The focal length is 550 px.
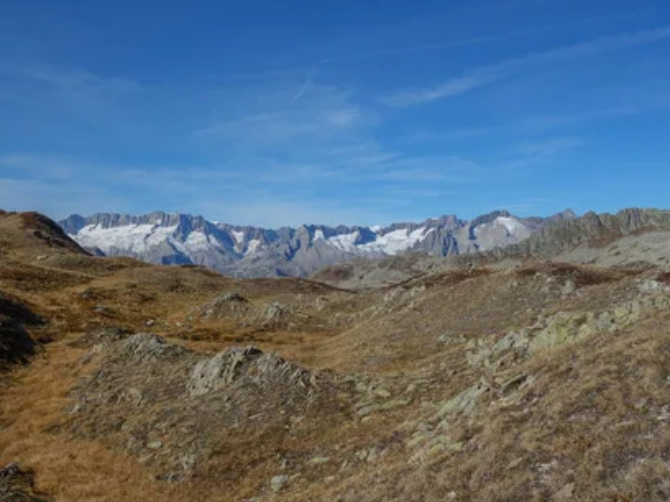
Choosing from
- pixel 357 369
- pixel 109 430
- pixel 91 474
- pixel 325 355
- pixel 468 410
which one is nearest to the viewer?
pixel 468 410

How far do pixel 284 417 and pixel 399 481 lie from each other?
11116 millimetres

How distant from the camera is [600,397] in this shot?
58.3 feet

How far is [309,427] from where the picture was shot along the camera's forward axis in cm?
2702

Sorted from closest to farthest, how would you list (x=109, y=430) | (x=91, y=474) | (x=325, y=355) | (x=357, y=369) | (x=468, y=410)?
(x=468, y=410)
(x=91, y=474)
(x=109, y=430)
(x=357, y=369)
(x=325, y=355)

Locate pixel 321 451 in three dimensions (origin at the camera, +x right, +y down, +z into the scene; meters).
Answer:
(-0.67, 8.75, 24.54)

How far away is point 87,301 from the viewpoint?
77021mm

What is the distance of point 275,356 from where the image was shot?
3371 cm

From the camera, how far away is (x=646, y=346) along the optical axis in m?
20.0

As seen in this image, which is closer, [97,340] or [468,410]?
[468,410]

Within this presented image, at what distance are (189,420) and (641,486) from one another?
22493 millimetres

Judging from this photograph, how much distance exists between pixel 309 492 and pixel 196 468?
7108 mm

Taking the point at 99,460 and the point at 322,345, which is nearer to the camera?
the point at 99,460

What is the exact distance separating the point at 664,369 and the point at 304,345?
42146 millimetres

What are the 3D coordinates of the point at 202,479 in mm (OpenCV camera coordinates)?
(-5898, 10128, 24589)

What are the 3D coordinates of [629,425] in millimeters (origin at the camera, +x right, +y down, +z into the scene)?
(7909, 4706, 15836)

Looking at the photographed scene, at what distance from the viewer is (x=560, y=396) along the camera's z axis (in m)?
18.9

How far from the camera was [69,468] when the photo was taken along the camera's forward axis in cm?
2671

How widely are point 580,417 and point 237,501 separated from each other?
13239 millimetres

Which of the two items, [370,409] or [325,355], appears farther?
[325,355]

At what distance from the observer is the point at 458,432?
2001 cm

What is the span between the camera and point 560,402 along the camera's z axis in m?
18.4

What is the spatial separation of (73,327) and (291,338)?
2454 centimetres
